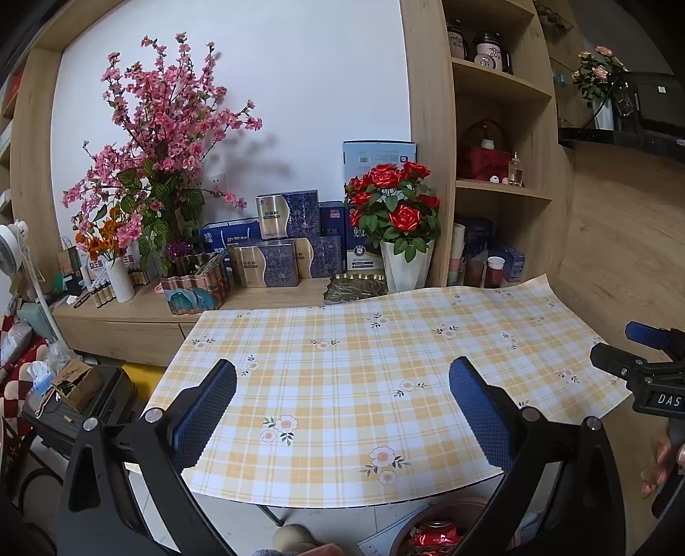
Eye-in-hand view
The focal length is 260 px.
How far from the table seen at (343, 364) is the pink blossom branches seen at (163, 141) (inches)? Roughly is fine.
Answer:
37 in.
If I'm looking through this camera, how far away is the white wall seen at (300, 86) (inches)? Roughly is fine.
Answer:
32 in.
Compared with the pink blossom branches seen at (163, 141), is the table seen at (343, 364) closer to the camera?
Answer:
Yep.
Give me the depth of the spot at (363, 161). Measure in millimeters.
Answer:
891 mm.
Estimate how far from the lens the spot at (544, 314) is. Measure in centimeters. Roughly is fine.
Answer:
65 cm.
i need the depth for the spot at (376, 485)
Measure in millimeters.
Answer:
300 mm.
